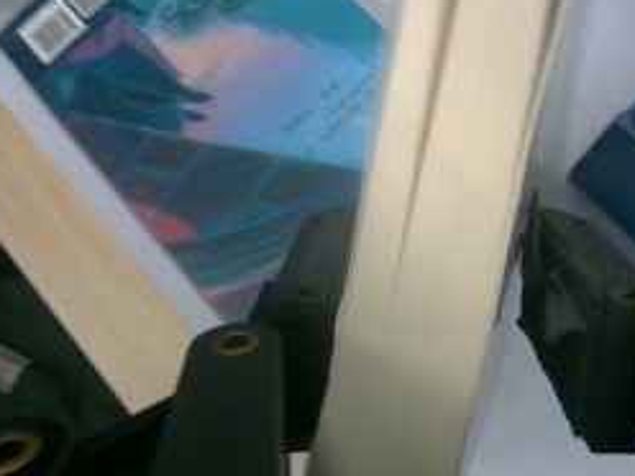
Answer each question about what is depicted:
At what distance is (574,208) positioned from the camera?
0.307 meters

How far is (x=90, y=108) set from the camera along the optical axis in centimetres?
33.3

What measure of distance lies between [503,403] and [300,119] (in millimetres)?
192

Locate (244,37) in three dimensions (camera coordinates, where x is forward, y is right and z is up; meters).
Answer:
(0.317, -0.040, 0.114)

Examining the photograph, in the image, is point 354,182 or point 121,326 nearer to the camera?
point 354,182

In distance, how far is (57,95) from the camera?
339 mm

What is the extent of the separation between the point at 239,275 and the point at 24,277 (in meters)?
0.317

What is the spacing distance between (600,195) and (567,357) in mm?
243

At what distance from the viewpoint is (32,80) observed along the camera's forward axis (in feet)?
1.131

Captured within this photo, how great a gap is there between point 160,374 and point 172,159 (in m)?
0.137

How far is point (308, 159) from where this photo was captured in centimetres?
29.8

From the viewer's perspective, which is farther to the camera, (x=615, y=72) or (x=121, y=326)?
(x=121, y=326)

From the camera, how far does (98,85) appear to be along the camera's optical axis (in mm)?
334

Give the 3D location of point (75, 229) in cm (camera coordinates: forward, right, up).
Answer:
(39.3, -15.9, 0.7)

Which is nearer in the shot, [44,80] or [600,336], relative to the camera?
[600,336]

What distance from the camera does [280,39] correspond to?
312 mm

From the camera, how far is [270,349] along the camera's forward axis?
0.232ft

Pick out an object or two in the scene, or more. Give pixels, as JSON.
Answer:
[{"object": "cream page block", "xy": [444, 162]}]
